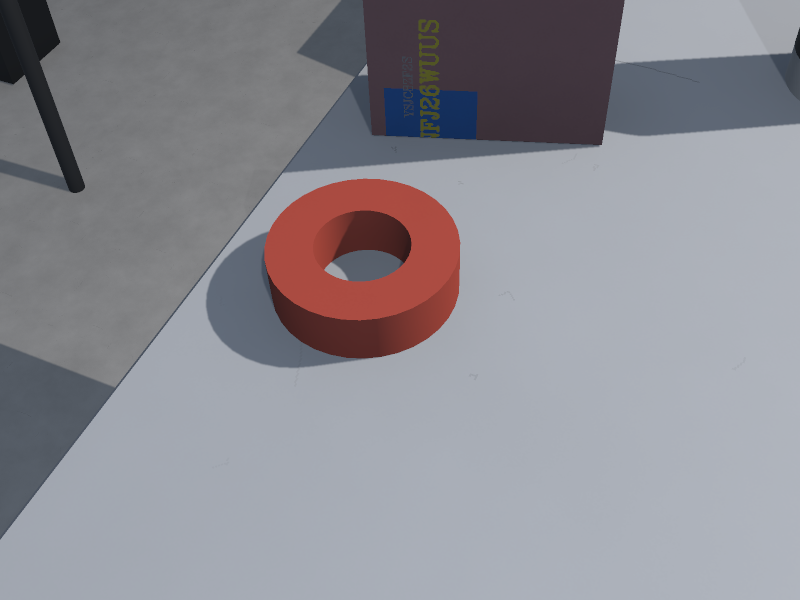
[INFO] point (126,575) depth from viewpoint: 10.6 inches
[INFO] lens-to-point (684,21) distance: 16.9 inches
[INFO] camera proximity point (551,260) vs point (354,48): point (551,260)
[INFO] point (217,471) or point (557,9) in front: point (217,471)
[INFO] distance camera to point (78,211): 66.0 inches
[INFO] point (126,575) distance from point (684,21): 12.6 inches
